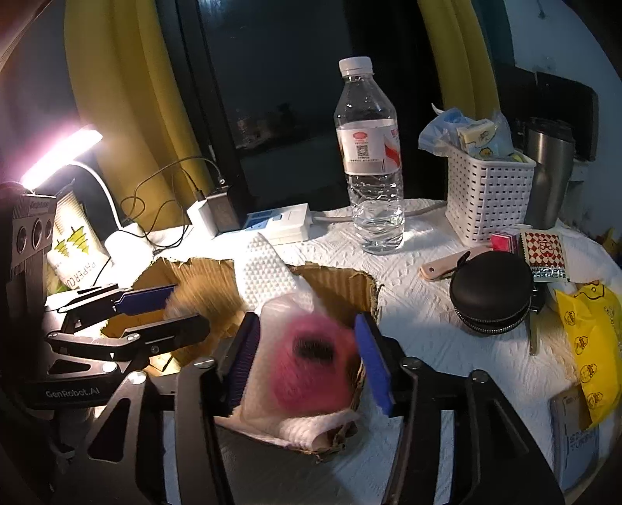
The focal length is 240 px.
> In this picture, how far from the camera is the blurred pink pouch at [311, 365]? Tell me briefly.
I'd estimate 14.0 cm.
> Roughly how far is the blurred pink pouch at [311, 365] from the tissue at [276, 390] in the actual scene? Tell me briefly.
The distance is about 2.8 cm.
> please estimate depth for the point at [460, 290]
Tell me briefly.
I'd estimate 17.7 cm.
